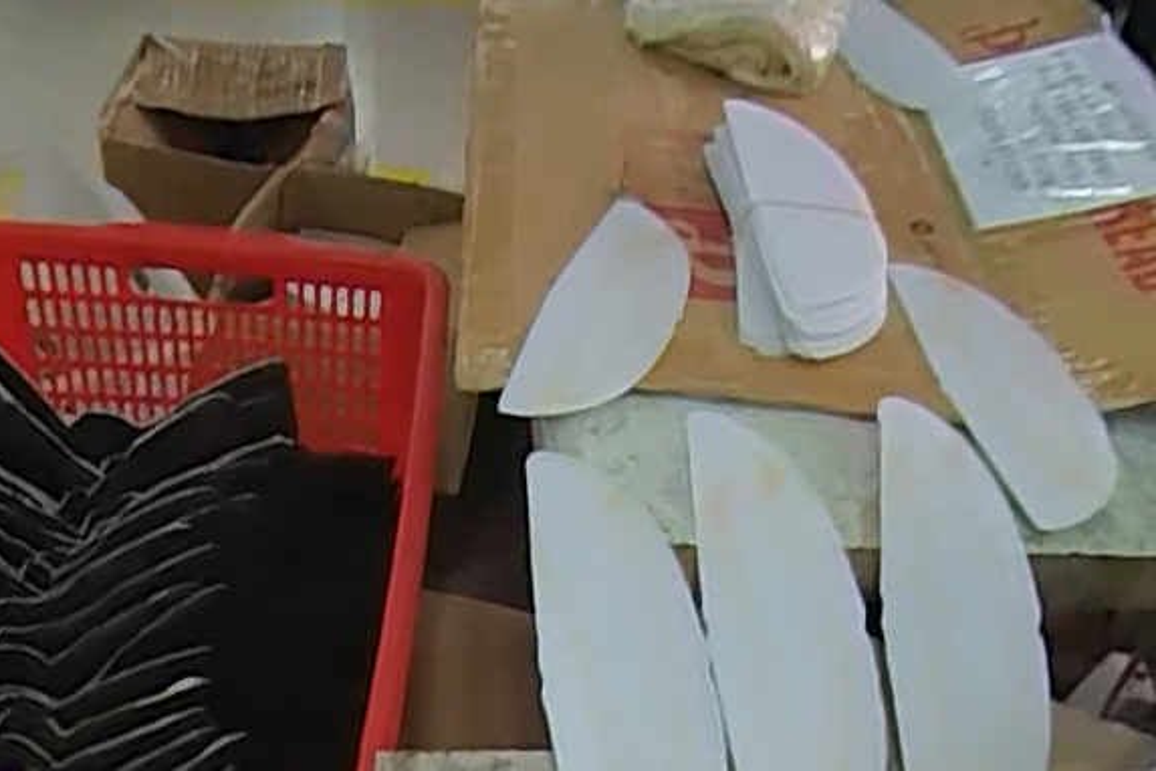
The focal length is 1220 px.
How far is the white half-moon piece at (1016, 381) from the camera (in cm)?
65.7
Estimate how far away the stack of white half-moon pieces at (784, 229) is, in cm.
74.2
